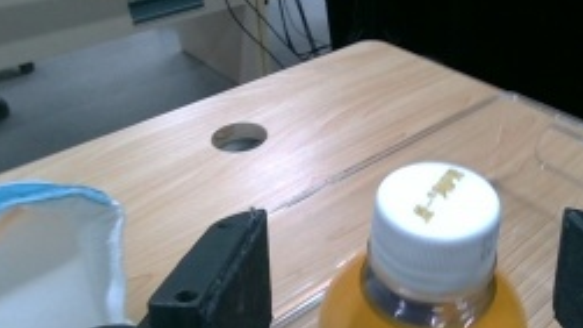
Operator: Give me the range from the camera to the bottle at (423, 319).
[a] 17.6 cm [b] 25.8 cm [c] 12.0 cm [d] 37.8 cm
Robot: [c] 12.0 cm
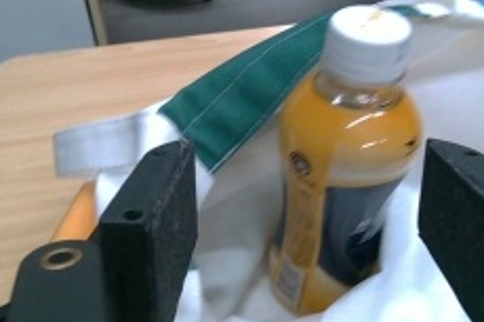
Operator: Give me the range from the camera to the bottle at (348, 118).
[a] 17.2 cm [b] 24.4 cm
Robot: [a] 17.2 cm
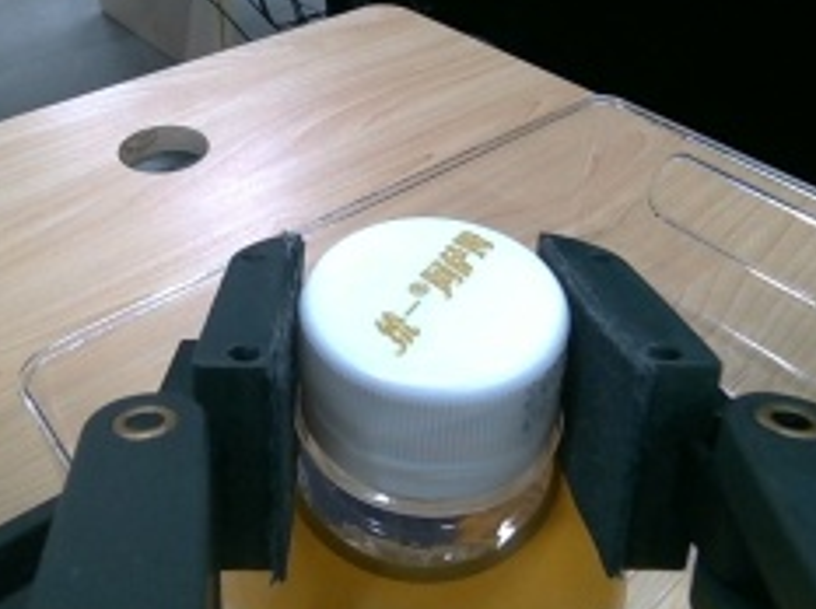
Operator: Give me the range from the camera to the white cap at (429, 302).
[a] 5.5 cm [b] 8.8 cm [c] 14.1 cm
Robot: [b] 8.8 cm
